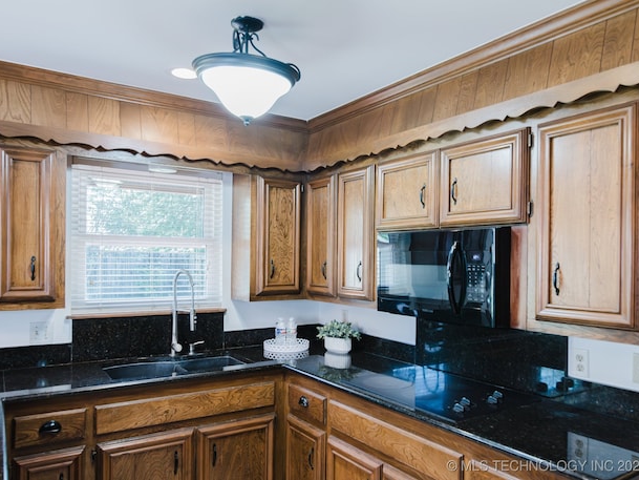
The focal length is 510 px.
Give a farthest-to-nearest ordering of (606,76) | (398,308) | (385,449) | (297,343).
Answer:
(297,343) > (398,308) > (385,449) > (606,76)

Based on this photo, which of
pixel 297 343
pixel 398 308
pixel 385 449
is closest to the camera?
pixel 385 449

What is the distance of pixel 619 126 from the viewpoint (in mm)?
1757

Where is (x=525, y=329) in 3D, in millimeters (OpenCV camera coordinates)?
(837, 363, 2069)

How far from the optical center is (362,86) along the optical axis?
2764mm

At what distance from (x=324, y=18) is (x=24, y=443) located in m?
2.21

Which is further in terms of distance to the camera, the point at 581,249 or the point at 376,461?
the point at 376,461

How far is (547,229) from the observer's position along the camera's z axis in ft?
6.49

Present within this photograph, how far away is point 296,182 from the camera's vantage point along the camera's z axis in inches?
133

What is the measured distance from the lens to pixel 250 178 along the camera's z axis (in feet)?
10.6

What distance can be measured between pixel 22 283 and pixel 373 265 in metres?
1.82

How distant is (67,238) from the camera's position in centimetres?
292

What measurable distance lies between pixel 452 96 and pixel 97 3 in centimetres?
157

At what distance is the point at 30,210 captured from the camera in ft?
8.34

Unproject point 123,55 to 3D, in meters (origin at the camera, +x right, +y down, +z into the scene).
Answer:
(-0.92, -0.86, 2.35)

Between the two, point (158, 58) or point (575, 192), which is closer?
point (575, 192)

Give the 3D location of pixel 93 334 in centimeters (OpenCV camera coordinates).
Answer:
(-131, 55, 293)

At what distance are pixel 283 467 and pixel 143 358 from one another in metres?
1.05

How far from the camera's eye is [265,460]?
9.36 feet

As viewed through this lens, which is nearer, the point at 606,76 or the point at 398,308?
the point at 606,76

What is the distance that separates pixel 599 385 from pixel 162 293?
2.46 metres

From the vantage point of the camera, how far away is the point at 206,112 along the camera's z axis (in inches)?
120

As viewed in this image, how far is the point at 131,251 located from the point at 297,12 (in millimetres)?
1884
